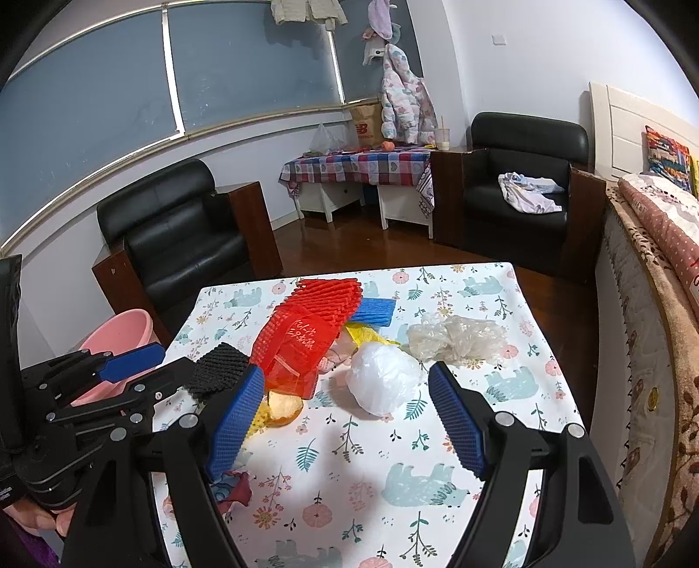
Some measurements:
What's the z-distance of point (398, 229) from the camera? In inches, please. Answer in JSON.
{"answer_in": 69.2}

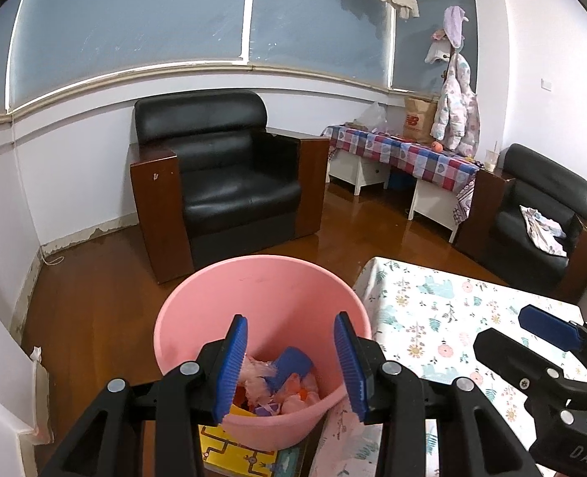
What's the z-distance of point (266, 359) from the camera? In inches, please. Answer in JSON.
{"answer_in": 16.2}

